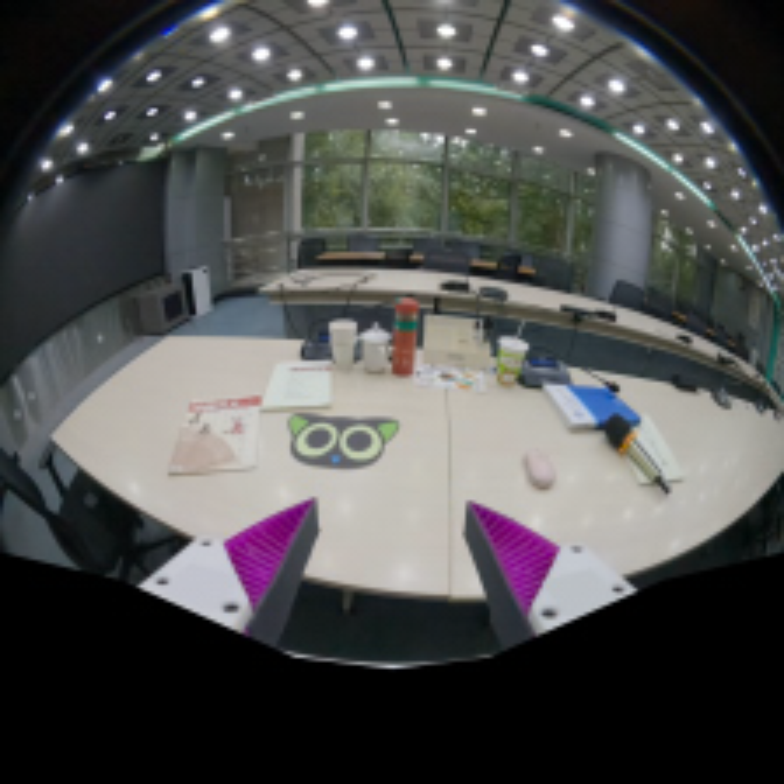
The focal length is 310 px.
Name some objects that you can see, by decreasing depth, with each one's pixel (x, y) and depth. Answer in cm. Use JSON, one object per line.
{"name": "black office chair", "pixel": [309, 253], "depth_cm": 437.6}
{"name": "black office chair", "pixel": [358, 243], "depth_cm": 411.6}
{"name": "black office chair", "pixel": [554, 274], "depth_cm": 291.6}
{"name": "black office chair", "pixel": [505, 267], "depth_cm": 281.2}
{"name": "black office chair", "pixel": [624, 295], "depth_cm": 280.2}
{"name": "black office chair", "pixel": [442, 260], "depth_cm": 272.8}
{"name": "white lidded mug", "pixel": [372, 341], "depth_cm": 85.3}
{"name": "white lidded mug", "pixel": [341, 330], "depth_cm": 84.8}
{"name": "red thermos bottle", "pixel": [404, 334], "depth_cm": 84.1}
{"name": "white notebook", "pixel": [309, 383], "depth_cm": 83.0}
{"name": "green and white cup", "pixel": [509, 348], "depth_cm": 80.3}
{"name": "blue book", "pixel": [582, 407], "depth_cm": 74.0}
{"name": "black cat-face mat", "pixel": [316, 439], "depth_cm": 63.9}
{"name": "red and white magazine", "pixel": [218, 435], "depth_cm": 61.8}
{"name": "pink computer mouse", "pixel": [537, 463], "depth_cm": 55.4}

